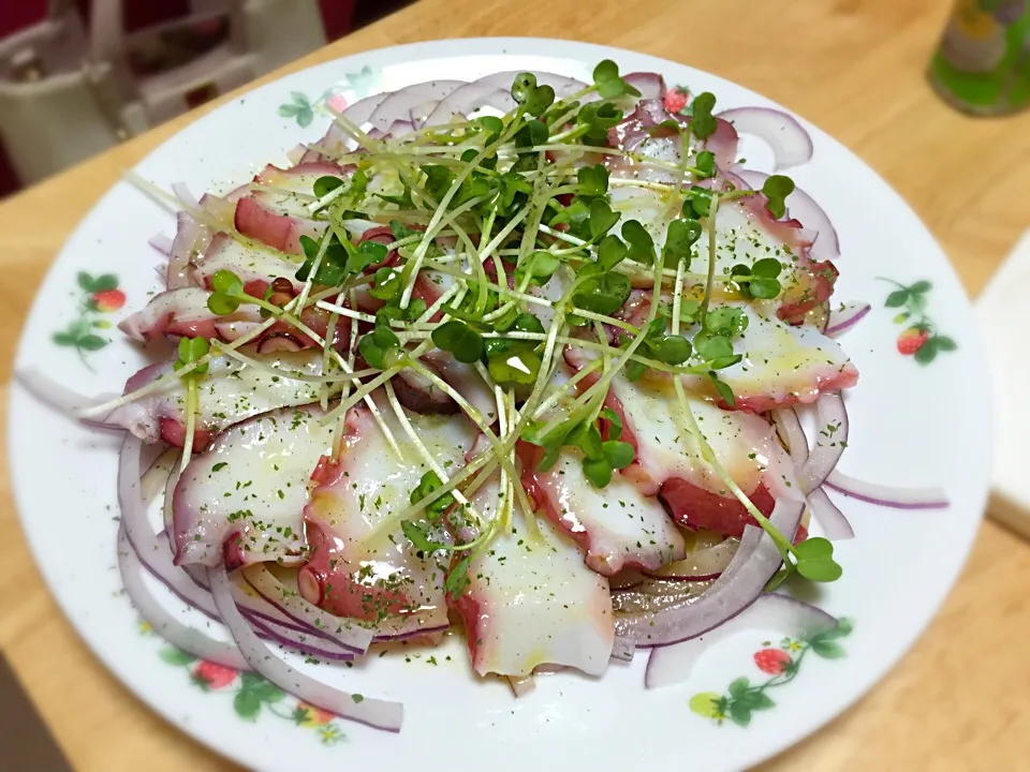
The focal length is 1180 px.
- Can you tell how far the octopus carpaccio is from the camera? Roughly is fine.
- Maybe 28 cm.
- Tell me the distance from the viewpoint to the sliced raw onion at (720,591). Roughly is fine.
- It's roughly 27 cm from the lens.
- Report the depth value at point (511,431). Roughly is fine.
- I'd say 27 cm.
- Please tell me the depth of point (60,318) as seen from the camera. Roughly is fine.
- Roughly 31 cm.
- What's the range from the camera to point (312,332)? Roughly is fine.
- Approximately 29 cm.
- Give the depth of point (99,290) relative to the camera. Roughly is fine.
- I'd estimate 31 cm.
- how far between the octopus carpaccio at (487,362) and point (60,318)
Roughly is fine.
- Approximately 11 cm.
